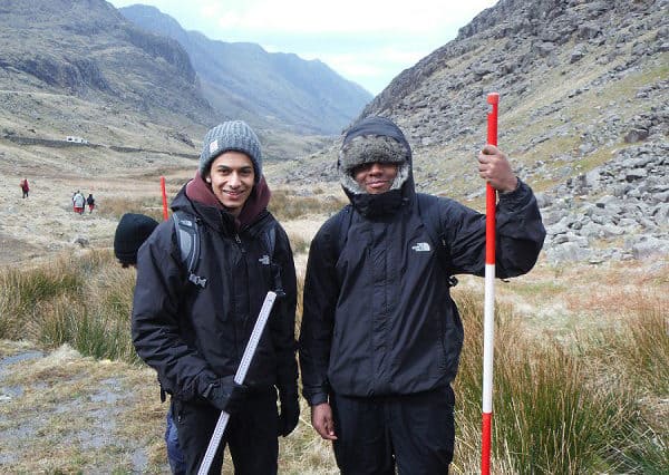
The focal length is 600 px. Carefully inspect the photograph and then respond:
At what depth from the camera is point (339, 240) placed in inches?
93.4

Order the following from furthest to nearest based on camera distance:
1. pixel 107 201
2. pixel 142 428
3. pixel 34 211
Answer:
pixel 107 201 → pixel 34 211 → pixel 142 428

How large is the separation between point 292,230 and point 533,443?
16.0 meters

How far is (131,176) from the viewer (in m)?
52.9

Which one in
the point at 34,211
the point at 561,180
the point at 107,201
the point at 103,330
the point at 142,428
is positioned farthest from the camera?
the point at 107,201

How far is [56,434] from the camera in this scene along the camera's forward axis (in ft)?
13.6

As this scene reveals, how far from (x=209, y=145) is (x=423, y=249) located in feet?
3.10

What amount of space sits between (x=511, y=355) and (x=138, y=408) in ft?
9.07

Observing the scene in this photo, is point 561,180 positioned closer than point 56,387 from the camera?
No

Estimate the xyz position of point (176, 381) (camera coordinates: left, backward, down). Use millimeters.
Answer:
(579, -2219, 530)

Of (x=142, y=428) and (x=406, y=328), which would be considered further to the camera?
(x=142, y=428)

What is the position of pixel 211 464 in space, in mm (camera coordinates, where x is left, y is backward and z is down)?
(494, -2424, 910)

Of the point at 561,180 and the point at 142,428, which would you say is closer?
the point at 142,428

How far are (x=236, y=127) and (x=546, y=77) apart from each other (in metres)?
38.0

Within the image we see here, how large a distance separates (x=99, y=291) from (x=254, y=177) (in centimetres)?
534

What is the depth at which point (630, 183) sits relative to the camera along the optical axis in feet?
46.2

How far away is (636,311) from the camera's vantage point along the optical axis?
511 cm

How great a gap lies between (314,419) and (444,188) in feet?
76.0

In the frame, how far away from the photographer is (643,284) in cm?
755

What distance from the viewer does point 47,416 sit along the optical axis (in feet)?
14.5

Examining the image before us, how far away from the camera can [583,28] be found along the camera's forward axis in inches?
1505

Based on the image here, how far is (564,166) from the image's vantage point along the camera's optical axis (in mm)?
19656

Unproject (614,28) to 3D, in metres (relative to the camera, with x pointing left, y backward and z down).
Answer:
(-16.75, -36.12, -12.49)
